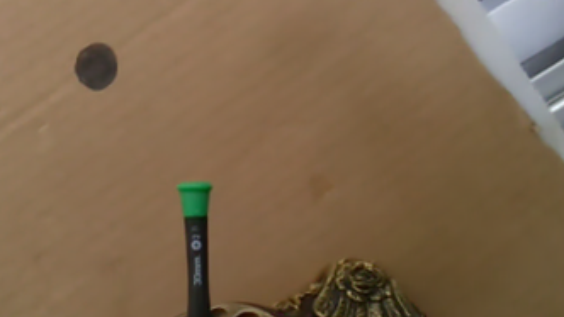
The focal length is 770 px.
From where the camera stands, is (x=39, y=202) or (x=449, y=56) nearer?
(x=39, y=202)

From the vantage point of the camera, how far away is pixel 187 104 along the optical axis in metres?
0.370

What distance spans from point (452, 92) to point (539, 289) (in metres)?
0.103

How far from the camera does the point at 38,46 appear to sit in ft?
1.195

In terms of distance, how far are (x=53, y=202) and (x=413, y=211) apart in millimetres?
174

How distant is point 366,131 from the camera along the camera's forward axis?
380 millimetres

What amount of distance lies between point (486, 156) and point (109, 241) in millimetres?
188

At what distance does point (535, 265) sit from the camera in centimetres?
38.5

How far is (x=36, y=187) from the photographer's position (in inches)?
14.15

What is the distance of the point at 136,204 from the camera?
1.194 feet

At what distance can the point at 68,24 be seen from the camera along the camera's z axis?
367 mm

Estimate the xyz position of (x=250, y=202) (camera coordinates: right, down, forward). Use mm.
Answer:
(-15, 21, 370)

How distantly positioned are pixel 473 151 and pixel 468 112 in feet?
0.064

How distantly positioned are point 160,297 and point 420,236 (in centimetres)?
12.8

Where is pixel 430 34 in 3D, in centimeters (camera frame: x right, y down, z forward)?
(7.3, -6.2, 38.9)

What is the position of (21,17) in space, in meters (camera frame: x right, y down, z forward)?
(-0.127, -0.069, 0.364)

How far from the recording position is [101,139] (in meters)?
0.364

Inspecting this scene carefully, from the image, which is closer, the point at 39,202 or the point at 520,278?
the point at 39,202

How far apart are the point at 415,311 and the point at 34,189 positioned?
189 millimetres

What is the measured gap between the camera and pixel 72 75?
36.5 centimetres

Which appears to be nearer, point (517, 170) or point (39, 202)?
point (39, 202)
